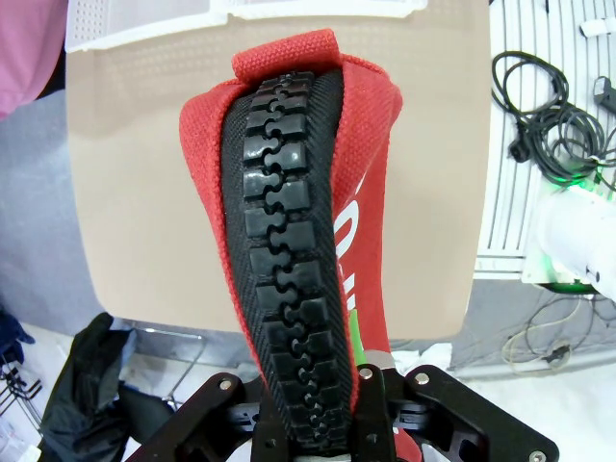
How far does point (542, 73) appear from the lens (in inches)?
17.78

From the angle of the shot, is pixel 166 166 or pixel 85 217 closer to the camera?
pixel 166 166

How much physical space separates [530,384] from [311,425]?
1886 mm

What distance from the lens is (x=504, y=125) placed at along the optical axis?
48.8 centimetres

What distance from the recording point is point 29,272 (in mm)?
1720

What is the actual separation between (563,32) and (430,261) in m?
0.488

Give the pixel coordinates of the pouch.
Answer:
(386,135)

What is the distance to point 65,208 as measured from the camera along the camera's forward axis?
1517 millimetres

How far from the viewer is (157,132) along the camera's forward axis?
421mm

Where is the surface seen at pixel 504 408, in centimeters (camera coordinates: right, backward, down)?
(93.3, -134.1, 82.1)

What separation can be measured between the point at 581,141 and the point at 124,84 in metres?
0.735

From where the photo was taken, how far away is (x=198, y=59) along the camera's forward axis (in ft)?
1.264

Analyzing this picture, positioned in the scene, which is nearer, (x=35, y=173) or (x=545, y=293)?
(x=545, y=293)

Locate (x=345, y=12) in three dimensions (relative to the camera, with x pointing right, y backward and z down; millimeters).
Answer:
(41, -343, -256)

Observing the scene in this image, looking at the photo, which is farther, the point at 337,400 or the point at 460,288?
the point at 460,288

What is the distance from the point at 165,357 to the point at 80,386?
57.0 centimetres

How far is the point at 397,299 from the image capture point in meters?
0.468

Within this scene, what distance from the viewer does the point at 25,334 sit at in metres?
1.948
